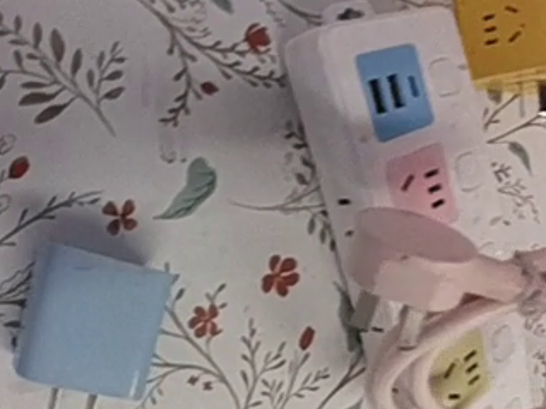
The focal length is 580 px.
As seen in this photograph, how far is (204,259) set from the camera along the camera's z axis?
21.1 cm

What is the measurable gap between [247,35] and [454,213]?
0.111 m

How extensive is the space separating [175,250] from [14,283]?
0.058 meters

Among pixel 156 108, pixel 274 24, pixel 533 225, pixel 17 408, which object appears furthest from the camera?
pixel 533 225

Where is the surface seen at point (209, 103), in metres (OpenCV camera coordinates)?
(-0.023, -0.037, 0.212)

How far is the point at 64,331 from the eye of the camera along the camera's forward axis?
0.159 m

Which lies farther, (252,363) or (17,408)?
(252,363)

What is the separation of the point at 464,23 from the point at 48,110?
206mm

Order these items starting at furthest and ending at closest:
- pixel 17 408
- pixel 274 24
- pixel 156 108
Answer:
pixel 274 24, pixel 156 108, pixel 17 408

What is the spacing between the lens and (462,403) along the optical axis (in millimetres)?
240

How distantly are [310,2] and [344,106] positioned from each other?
2.32 inches

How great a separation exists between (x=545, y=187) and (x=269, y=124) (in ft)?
0.633

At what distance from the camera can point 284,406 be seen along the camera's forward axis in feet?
0.747

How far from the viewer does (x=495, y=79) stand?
268 mm

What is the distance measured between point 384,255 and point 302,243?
0.289 ft

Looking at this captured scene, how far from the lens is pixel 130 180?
0.645 feet

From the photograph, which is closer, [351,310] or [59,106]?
[59,106]

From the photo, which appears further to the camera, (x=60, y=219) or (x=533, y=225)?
(x=533, y=225)

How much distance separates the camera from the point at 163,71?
0.203 m

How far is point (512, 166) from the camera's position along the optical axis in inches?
12.05

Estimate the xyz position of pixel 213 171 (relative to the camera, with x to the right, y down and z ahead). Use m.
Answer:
(-0.022, -0.012, 0.213)

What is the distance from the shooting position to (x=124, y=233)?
0.640 ft

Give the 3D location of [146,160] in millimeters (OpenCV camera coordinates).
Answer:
(-44, -16, 200)
